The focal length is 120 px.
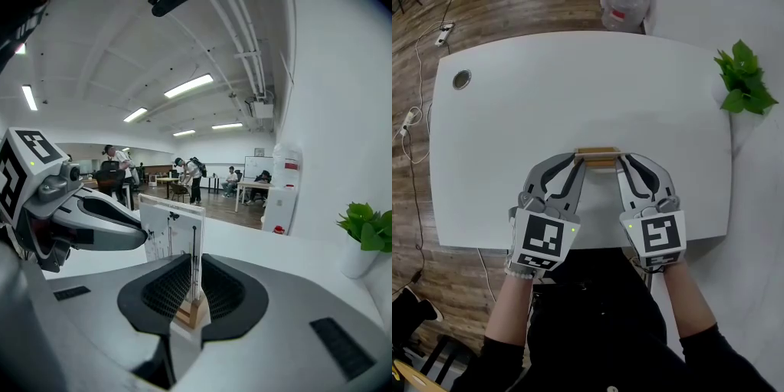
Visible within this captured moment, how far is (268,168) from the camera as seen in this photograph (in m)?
3.671

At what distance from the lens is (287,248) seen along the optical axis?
0.288 metres

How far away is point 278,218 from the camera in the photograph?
100.0cm

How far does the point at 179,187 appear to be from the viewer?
290.3 centimetres

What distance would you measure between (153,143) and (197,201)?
11.943 feet

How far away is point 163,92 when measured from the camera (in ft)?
8.745

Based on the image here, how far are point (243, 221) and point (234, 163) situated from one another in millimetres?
3214

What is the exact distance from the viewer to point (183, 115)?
12.492ft

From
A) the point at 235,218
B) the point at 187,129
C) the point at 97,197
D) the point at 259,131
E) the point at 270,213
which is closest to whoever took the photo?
the point at 97,197

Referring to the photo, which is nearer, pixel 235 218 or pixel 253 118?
pixel 235 218

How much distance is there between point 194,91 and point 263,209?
3678 mm

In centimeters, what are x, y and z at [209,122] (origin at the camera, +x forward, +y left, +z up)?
(420.0, -51.7, 296.7)

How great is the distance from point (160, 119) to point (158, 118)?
0.127 metres

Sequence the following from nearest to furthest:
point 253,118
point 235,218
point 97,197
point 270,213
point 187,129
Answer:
point 97,197 → point 270,213 → point 235,218 → point 253,118 → point 187,129

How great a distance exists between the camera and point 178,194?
2.972 metres

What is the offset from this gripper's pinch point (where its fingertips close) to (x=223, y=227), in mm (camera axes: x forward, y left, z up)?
(337, -109, -73)

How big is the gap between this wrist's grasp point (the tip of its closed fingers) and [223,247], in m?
0.263

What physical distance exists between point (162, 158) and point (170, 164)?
48.4 cm

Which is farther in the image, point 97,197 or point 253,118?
point 253,118

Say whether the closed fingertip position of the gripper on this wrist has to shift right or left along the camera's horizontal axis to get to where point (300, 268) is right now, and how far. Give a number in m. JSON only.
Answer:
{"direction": "right", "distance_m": 0.262}

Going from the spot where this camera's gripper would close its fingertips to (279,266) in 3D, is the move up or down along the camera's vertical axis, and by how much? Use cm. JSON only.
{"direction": "down", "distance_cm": 12.5}

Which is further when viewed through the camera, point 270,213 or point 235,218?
point 235,218

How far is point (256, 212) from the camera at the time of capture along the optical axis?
8.655 ft

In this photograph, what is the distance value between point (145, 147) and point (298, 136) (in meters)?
5.323

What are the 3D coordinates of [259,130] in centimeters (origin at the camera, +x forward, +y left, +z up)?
(398.8, -257.1, 266.7)

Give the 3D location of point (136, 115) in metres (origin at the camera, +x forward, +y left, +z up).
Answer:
(2.802, 1.742, 2.340)

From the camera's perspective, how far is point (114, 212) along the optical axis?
0.137m
